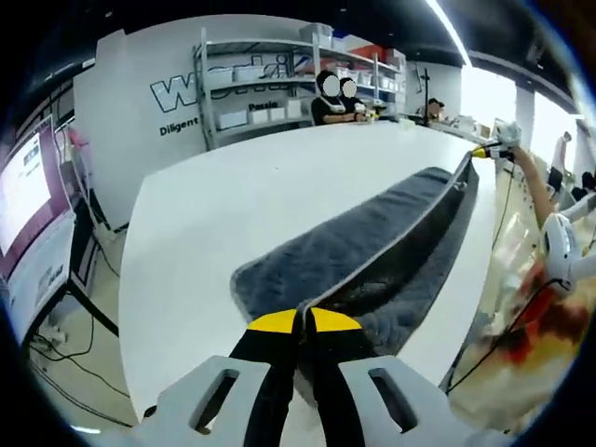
Query: Between the spot at pixel [333, 243] and the spot at pixel [181, 321], how far is it in centimetres? Use a full sentence.
Result: Taking depth into account, the spot at pixel [181, 321] and the spot at pixel [333, 243] are 24.7 centimetres apart.
Query: Between the spot at pixel [290, 265] and the spot at pixel [448, 121], how far is it in centimetres? Use a full sentence.
Result: Taking depth into account, the spot at pixel [448, 121] and the spot at pixel [290, 265] are 402.2 centimetres apart.
Query: Between the spot at pixel [222, 221] and the spot at pixel [154, 134], how far is it in centimetres? Use a full sentence.
Result: Taking depth into account, the spot at pixel [154, 134] and the spot at pixel [222, 221] are 236.4 centimetres apart.
Query: Which has the larger distance to the camera, the spot at pixel [333, 243] or the spot at pixel [222, 221]? Use a full sentence.
Result: Between the spot at pixel [333, 243] and the spot at pixel [222, 221], the one lying at greater depth is the spot at pixel [222, 221].
